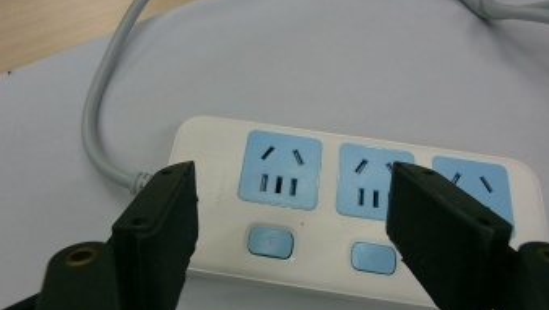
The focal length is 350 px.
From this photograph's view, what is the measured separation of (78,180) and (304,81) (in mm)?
139

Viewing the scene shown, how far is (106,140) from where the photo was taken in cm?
19.4

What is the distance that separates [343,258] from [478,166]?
78mm

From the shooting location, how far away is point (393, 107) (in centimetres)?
21.1

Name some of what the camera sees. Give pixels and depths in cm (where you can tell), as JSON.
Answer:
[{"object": "strip", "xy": [281, 171], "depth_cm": 15.8}, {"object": "cable", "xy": [95, 96]}]

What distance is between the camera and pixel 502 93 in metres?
0.22

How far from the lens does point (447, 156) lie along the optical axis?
0.540 ft

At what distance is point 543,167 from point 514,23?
108mm

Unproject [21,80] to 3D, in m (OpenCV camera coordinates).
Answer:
(-0.152, -0.045, 0.208)

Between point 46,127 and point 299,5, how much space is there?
0.18 meters

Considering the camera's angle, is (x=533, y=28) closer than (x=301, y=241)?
No

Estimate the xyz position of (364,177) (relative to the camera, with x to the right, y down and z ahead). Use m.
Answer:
(0.040, 0.010, 0.158)

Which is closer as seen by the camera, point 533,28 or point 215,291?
point 215,291

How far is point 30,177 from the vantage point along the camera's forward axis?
0.18m

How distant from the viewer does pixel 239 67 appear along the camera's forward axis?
219mm

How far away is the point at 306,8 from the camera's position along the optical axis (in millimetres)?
241

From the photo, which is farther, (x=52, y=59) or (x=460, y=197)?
(x=52, y=59)

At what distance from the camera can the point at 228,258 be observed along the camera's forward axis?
14.2 cm
